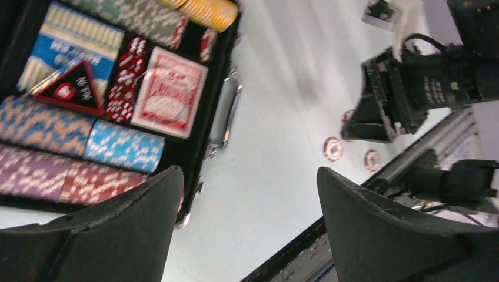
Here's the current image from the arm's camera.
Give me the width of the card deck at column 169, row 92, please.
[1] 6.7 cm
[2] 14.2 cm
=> 1
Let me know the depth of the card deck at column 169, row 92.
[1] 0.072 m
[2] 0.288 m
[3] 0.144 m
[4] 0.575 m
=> 2
